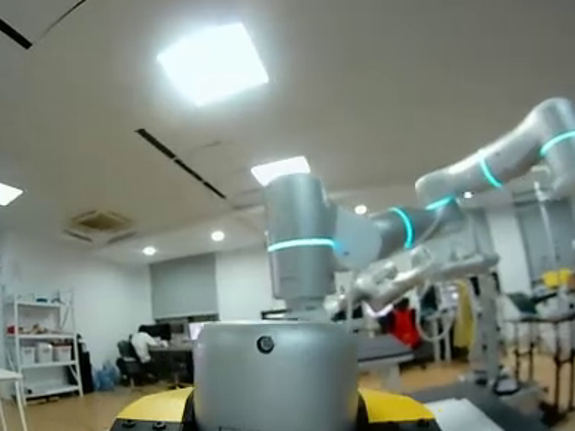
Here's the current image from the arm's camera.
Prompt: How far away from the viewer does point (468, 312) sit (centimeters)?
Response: 355.4

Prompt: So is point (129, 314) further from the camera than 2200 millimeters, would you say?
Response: yes

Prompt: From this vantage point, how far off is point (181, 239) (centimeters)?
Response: 486.1

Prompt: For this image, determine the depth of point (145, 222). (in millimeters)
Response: 4192

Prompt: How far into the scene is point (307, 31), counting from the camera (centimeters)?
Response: 178.9

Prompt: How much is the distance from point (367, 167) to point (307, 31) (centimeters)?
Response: 209.0

